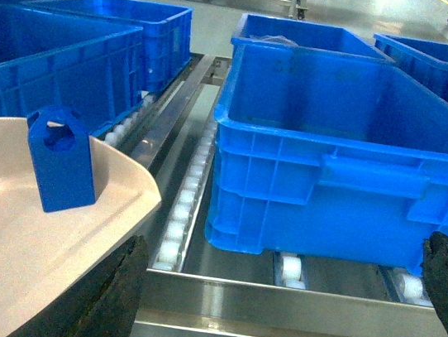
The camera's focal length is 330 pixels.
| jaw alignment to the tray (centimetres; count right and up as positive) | (-17.9, -12.1) |
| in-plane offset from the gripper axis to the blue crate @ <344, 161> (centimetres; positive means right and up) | (8.7, -8.0) |
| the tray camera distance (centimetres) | 26.4 |
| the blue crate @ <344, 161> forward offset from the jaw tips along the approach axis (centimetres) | 20.0 |
